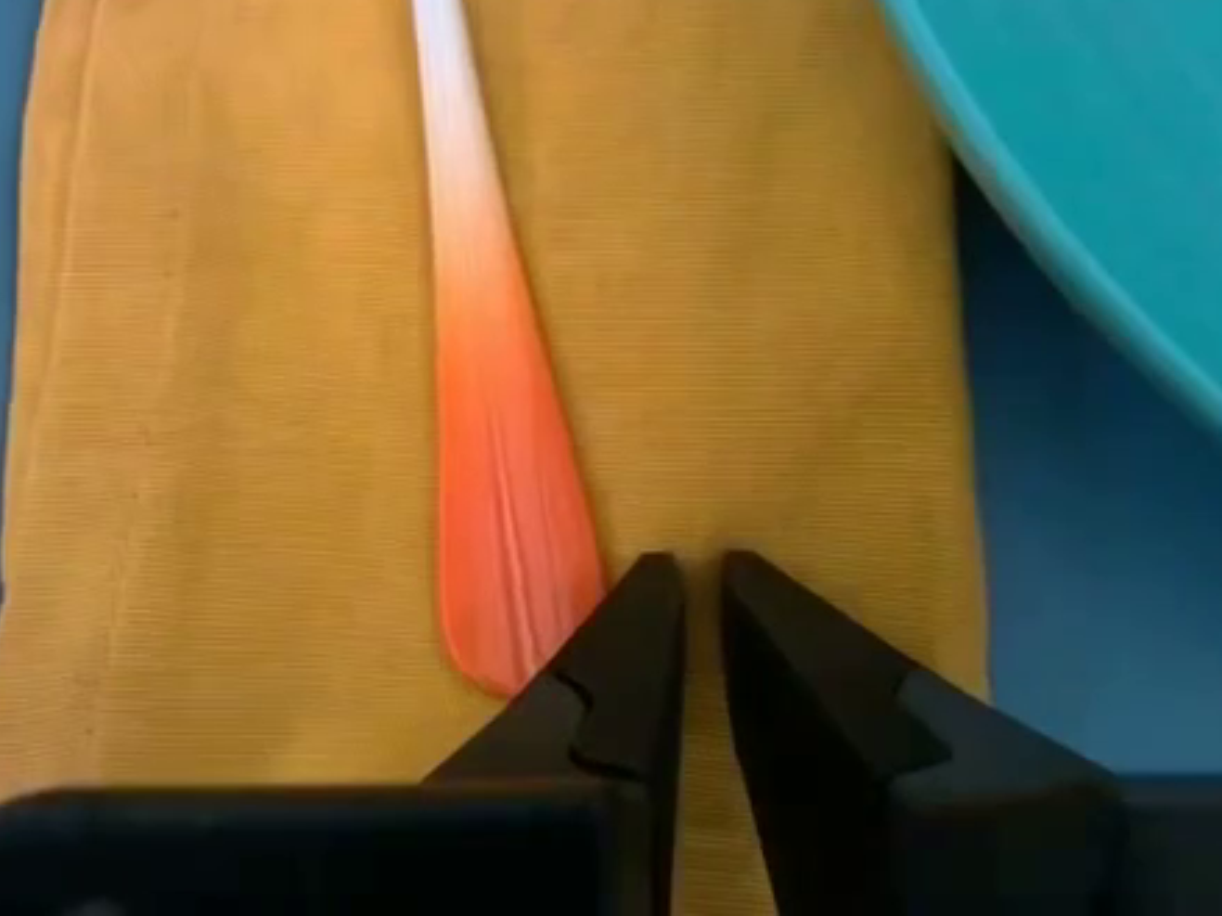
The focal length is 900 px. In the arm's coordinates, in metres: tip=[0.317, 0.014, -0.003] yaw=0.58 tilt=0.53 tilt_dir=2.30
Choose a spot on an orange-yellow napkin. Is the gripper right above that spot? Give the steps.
Orange-yellow napkin: pixel (235, 332)
Where the gripper would land: (686, 580)
Error right in the image ≈ -0.054 m
Error up in the image ≈ 0.029 m
Image right, in the arm's axes = (cos(yaw), sin(yaw)) = (cos(0.58), sin(0.58)) = (0.836, 0.548)
Image up, in the arm's axes = (-sin(yaw), cos(yaw)) = (-0.548, 0.836)
Move = error right * image right + error up * image up = -0.054 * (0.836, 0.548) + 0.029 * (-0.548, 0.836) = (-0.061, -0.005) m
Target = tip + move = (0.317, 0.014) + (-0.061, -0.005) = (0.256, 0.009) m
Distance to move = sqrt((-0.061)^2 + (-0.005)^2) = 0.061 m
Lined up (within 0.02 m)? 0.061 >= 0.02, so no
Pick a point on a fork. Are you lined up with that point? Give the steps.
Fork: pixel (494, 444)
Where the gripper would land: (686, 580)
Error right in the image ≈ -0.022 m
Error up in the image ≈ 0.016 m
Image right, in the arm's axes = (cos(yaw), sin(yaw)) = (cos(0.58), sin(0.58)) = (0.836, 0.548)
Image up, in the arm's axes = (-sin(yaw), cos(yaw)) = (-0.548, 0.836)
Move = error right * image right + error up * image up = -0.022 * (0.836, 0.548) + 0.016 * (-0.548, 0.836) = (-0.027, 0.001) m
Target = tip + move = (0.317, 0.014) + (-0.027, 0.001) = (0.290, 0.015) m
Distance to move = sqrt((-0.027)^2 + 0.001^2) = 0.027 m
Lined up (within 0.02 m)? 0.027 >= 0.02, so no
